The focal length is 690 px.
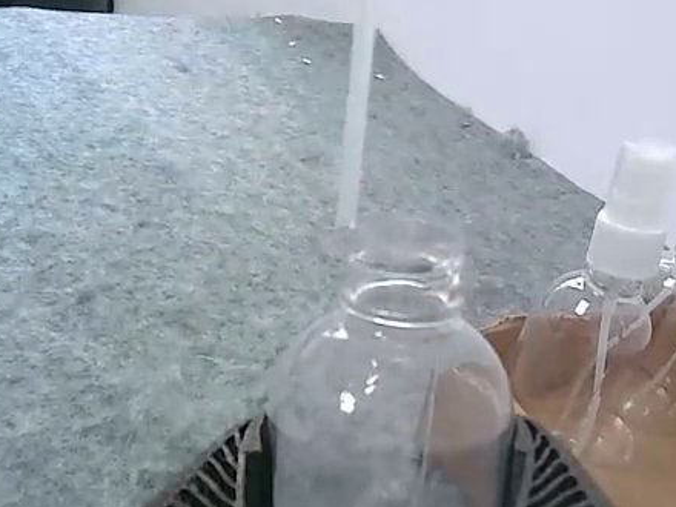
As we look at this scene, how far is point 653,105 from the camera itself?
49.7 cm

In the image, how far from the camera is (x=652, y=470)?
29.8 cm

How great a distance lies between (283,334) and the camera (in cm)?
32.8

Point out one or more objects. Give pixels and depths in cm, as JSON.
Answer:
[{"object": "bottle", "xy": [387, 455], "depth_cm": 11.6}, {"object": "tube", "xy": [357, 94], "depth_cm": 61.2}]

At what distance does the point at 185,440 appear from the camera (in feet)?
0.873

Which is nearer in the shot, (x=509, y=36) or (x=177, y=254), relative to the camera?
(x=177, y=254)

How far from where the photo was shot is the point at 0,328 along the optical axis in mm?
297

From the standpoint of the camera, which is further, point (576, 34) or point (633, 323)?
point (576, 34)

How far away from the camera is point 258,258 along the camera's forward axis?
37.4 cm

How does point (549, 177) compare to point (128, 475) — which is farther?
point (549, 177)

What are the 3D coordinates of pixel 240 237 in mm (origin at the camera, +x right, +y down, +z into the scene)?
(-53, -9, 388)

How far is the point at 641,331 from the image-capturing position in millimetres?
228

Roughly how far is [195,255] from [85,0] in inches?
46.58

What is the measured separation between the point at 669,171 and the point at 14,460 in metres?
0.234

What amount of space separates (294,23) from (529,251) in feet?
1.300

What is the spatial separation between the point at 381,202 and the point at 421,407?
350 mm

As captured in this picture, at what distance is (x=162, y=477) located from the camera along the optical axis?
0.251 metres

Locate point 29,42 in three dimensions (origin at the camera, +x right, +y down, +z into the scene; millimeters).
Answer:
(-222, -153, 542)
